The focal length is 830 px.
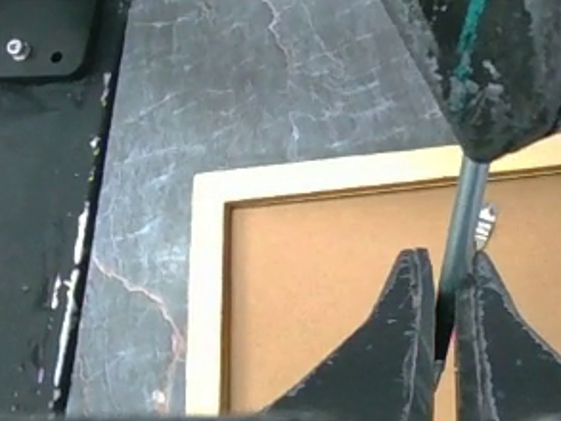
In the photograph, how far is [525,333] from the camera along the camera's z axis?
0.322 ft

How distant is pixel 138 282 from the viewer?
1.341ft

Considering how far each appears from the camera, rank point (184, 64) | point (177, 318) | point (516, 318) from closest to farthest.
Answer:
point (516, 318) < point (177, 318) < point (184, 64)

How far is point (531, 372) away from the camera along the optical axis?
0.282ft

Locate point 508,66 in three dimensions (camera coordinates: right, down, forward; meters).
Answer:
(0.022, -0.014, 0.079)

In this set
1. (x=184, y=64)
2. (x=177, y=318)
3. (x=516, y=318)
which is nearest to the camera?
(x=516, y=318)

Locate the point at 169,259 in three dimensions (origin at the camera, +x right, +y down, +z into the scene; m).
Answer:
(-0.049, 0.022, 0.408)

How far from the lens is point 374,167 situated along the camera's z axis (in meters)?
0.37

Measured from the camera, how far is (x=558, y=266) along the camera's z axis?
1.114 ft

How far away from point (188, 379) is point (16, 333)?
9.6 centimetres

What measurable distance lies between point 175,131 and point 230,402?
0.14m

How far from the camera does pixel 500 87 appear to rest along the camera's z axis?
81 millimetres

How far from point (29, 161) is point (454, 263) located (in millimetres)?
348

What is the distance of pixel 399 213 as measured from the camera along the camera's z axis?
36.9cm

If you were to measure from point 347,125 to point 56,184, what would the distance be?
14.6 centimetres

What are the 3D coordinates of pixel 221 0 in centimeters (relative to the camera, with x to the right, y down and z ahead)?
(-2.9, -10.9, 44.2)

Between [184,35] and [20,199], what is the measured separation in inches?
4.48

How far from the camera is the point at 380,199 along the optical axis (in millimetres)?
374

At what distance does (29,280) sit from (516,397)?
1.221 feet

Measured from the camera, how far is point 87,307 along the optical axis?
1.355 ft

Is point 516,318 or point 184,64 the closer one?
point 516,318

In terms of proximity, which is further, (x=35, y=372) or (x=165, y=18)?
(x=165, y=18)

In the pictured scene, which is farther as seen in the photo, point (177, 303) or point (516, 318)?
point (177, 303)
